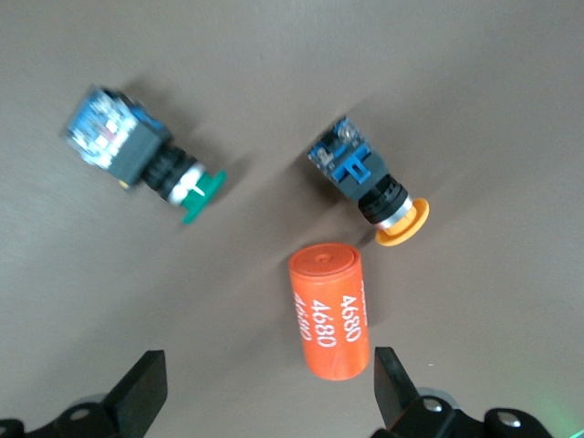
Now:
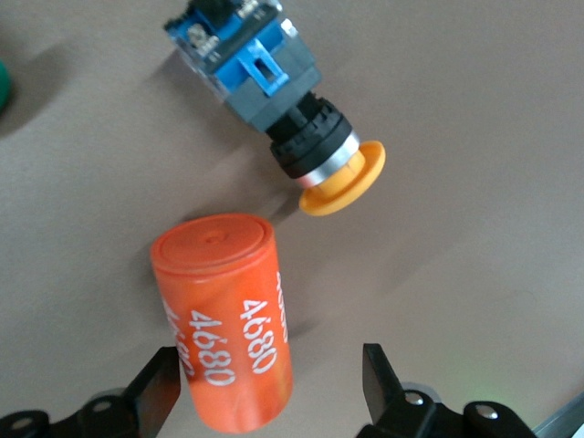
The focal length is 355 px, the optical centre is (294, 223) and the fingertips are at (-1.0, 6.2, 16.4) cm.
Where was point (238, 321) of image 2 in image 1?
[339, 308]
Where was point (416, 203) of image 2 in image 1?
[457, 234]
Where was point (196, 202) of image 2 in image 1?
[312, 234]
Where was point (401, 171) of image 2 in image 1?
[443, 212]
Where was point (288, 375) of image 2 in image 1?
[367, 346]
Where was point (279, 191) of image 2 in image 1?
[361, 228]
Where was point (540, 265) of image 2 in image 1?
[572, 280]
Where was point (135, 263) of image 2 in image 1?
[276, 270]
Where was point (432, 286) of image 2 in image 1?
[475, 293]
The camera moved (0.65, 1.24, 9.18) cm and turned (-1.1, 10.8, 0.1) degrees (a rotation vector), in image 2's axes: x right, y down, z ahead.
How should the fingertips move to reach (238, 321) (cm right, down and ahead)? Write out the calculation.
Match in image 1: (339, 308)
Lens distortion: small
Without the rotation = (339, 308) rotated by (1.1, -10.8, -0.1) degrees = (272, 300)
Shift in x = 272 - 238 = 34 px
Pixels from centre = 272 - 294 = -22 px
Depth = (focal length · move right - pixels from centre · move ahead) / shift = (355 · 0.65 - (-22) · 9.18) / 34 = (230.75 - (-201.96)) / 34 = 432.71 / 34 = 12.7 cm
Right of the camera = (x - centre x) · depth / focal length = (238 - 294) · 12.7 / 355 = -2.0 cm
Down from the camera = (y - centre y) · depth / focal length = (321 - 223) · 12.7 / 355 = 3.5 cm
From the fingertips = (right, down, depth) - fingertips = (-2.0, 3.5, 12.7) - (-1.0, 6.2, 16.4) = (-1.0, -2.7, -3.7) cm
Between the fingers? no
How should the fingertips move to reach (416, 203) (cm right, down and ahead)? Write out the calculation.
Match in image 1: (457, 234)
Lens distortion: small
Without the rotation = (457, 234) rotated by (1.1, -10.8, -0.1) degrees = (382, 226)
Shift in x = 382 - 416 = -34 px
Pixels from centre = 382 - 294 = 88 px
Depth = (focal length · move right - pixels from centre · move ahead) / shift = (355 · 0.65 - 88 · 9.18) / (-34) = (230.75 - 807.84) / (-34) = -577.09 / (-34) = 17.0 cm
Right of the camera = (x - centre x) · depth / focal length = (416 - 294) · 17.0 / 355 = 5.8 cm
Down from the camera = (y - centre y) · depth / focal length = (203 - 223) · 17.0 / 355 = -1.0 cm
From the fingertips = (right, down, depth) - fingertips = (5.8, -1.0, 17.0) - (-1.0, 6.2, 16.4) = (6.8, -7.2, 0.6) cm
Between the fingers? no
